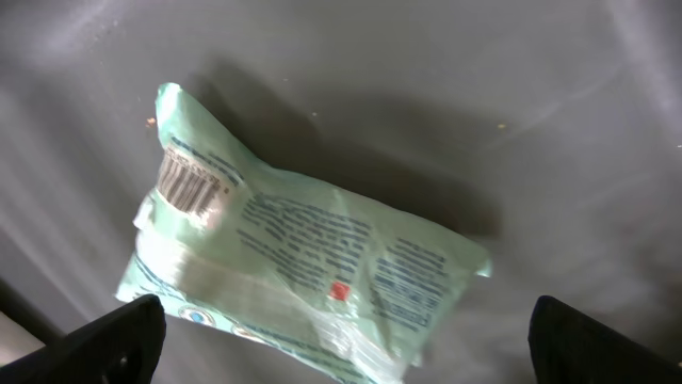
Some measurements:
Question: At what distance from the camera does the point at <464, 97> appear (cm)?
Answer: 12.7 cm.

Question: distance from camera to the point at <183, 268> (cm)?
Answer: 11.0 cm.

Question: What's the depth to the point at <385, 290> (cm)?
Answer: 11.3 cm.

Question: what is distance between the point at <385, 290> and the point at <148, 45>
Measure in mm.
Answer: 125 mm.

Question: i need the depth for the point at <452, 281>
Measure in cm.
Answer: 11.6 cm.

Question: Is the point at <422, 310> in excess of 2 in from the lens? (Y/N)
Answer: Y.

